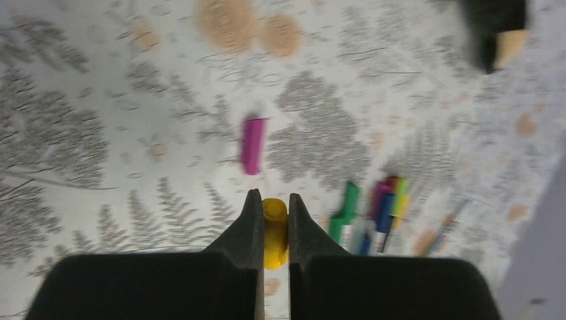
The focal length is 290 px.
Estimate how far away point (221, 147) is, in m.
0.203
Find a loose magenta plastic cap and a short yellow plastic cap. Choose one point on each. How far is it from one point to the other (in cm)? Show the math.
Loose magenta plastic cap: pixel (253, 145), depth ≈ 20.4 cm
Short yellow plastic cap: pixel (274, 233), depth ≈ 11.6 cm
Gap in the image plane ≈ 4.5 cm
Depth gap = 20.4 - 11.6 = 8.8 cm
Straight-line distance = sqrt(gap in the image plane^2 + depth gap^2) = sqrt(4.5^2 + 8.8^2) = 9.9 cm
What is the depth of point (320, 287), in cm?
4.0
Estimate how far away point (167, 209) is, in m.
0.194
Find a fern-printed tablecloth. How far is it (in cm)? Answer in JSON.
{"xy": [80, 133], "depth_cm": 15.7}
